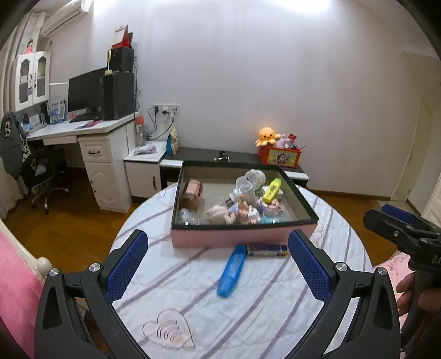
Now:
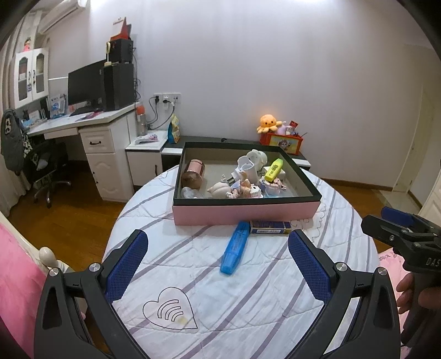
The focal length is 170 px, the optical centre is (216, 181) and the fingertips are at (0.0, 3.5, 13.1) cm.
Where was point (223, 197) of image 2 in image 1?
[220, 222]
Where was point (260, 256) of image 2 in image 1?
[256, 279]
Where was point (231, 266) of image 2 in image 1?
[227, 289]
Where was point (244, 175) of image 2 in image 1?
[242, 198]
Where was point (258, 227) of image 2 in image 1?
[254, 251]
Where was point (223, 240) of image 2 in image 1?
[220, 264]
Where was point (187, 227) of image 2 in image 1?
[185, 249]
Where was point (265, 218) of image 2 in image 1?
[262, 241]
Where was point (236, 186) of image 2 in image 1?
[234, 209]
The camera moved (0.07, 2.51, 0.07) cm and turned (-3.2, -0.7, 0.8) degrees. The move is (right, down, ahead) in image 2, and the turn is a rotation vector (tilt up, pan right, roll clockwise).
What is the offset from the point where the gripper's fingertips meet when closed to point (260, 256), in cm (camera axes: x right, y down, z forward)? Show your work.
Same point in image 1: (256, 279)
Lens distortion: too large to triangulate
Depth by eye ≈ 24.0 cm
Right of the camera ≈ 6.8 cm
Down from the camera ≈ 11.6 cm
From the fingertips = (right, down, depth) − fingertips = (6.8, 11.6, 24.0) − (0.0, 3.5, 13.1) = (6.8, 8.1, 10.9) cm
Between the fingers? no
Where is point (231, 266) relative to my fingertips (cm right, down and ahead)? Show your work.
Same point in image 1: (227, 289)
Lens distortion: too large to triangulate
Depth by eye ≈ 21.3 cm
Right of the camera ≈ 2.0 cm
Down from the camera ≈ 11.6 cm
From the fingertips = (right, down, depth) − fingertips = (2.0, 11.6, 21.3) − (0.0, 3.5, 13.1) = (2.0, 8.1, 8.2) cm
Between the fingers? no
